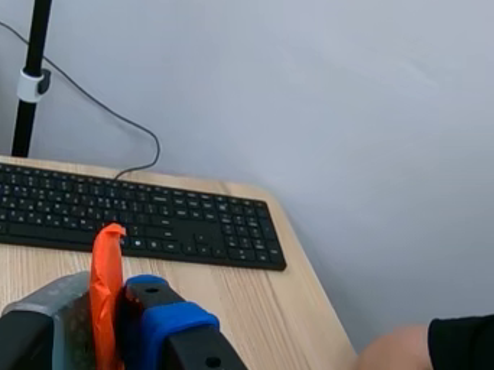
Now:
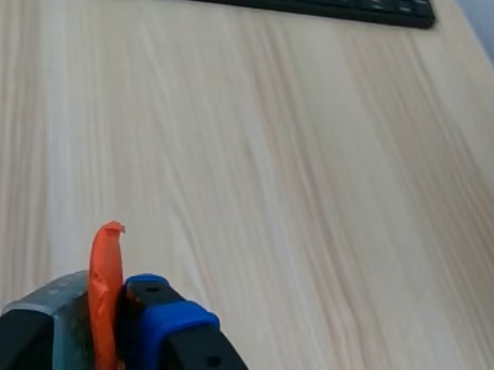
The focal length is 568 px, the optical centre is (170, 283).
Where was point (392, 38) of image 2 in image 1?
[254, 279]
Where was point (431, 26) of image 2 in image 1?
[283, 269]
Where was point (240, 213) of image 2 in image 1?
out of view
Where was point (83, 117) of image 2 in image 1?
hidden
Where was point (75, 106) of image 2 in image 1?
hidden
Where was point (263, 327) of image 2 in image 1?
out of view
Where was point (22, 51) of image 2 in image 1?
out of view
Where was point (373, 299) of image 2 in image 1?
out of view
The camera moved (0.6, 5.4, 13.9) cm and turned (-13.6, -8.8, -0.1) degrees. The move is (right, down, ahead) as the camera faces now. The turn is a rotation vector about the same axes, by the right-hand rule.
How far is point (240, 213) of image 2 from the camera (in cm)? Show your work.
Same point in image 1: out of view, so can't triangulate
Estimated depth ≈ 36.6 cm
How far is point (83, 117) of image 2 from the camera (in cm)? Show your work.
Same point in image 1: hidden, so can't triangulate
Estimated depth ≈ 38.0 cm
